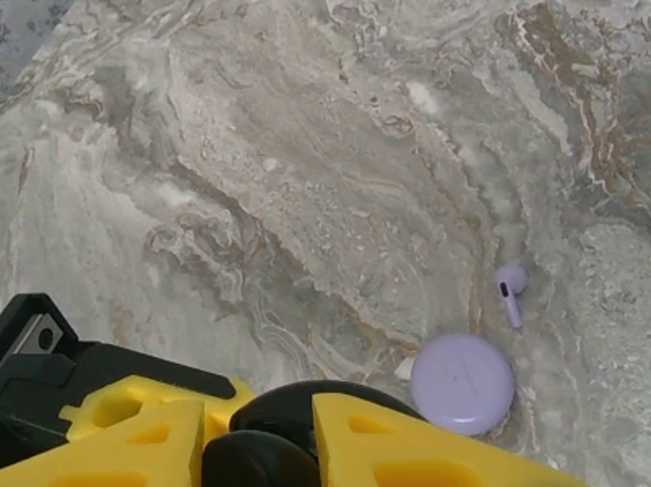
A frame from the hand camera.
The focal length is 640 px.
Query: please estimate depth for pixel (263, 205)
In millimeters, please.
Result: 438 mm.
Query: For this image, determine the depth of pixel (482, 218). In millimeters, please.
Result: 374 mm.
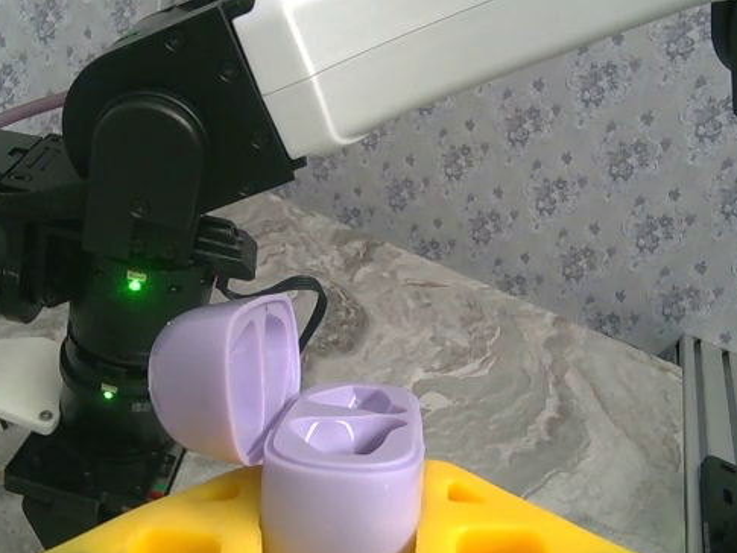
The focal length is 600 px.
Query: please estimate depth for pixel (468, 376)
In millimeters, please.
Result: 536 mm.
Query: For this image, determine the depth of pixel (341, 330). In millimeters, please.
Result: 547 mm.
